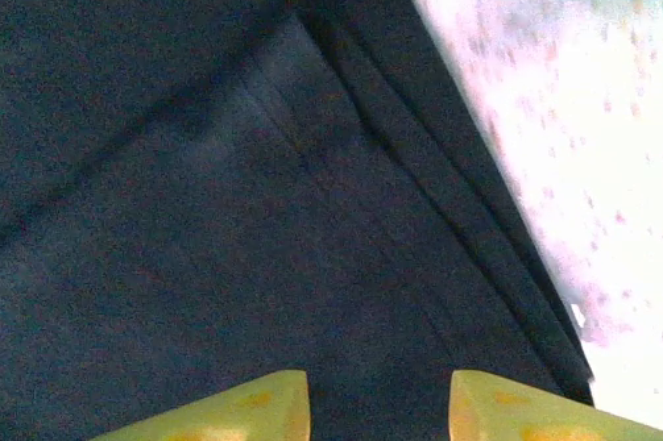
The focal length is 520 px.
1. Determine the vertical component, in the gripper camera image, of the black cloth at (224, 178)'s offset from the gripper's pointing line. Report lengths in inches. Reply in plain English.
For the arm to point straight at the black cloth at (224, 178), its up/down shift in the gripper's own frame is 0.2 inches up.
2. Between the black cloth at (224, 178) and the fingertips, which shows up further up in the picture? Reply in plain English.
In the picture, the black cloth at (224, 178) appears further up.
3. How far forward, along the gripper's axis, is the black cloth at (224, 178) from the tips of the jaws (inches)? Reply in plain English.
Only counting the approach direction, the black cloth at (224, 178) is forward of the fingertip plane by 3.4 inches.
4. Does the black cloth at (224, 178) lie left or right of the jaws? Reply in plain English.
Aligning the TCP with the black cloth at (224, 178) requires a shift to the left.
